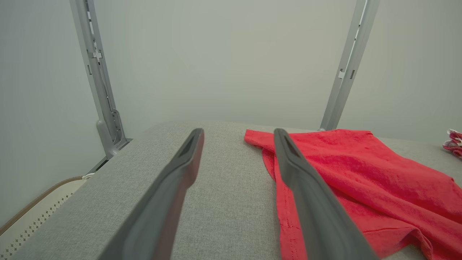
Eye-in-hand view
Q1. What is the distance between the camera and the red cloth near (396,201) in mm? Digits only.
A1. 221

